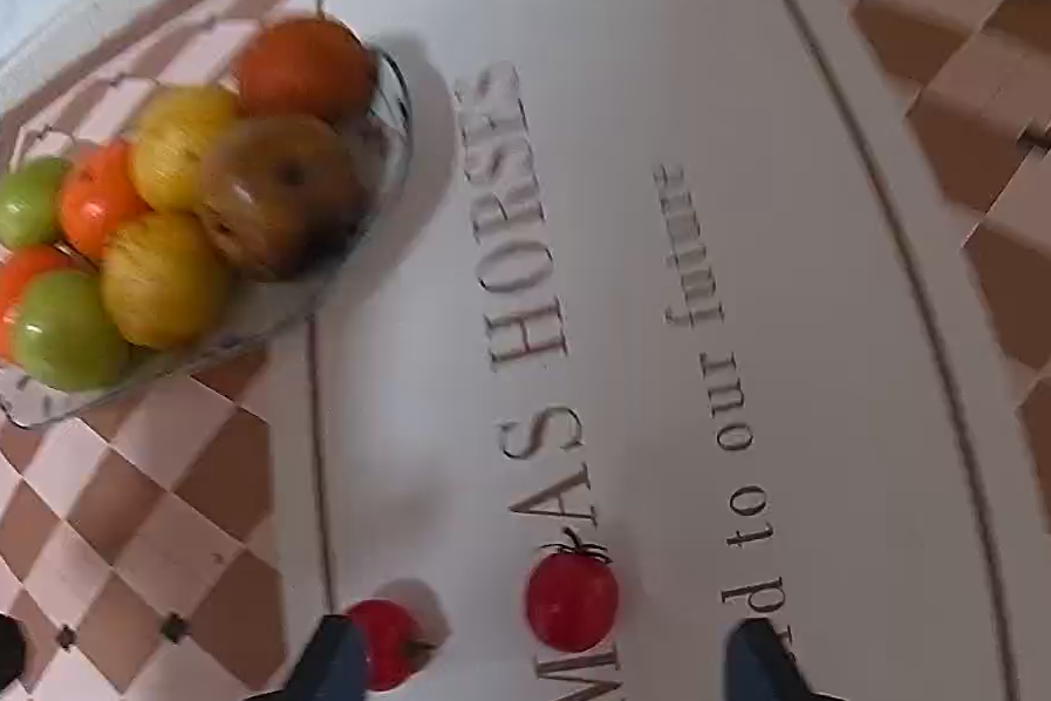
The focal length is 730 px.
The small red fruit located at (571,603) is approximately 1.1 in in width.
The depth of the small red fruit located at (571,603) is 8.1 in.
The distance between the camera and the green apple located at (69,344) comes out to 10.0 in.
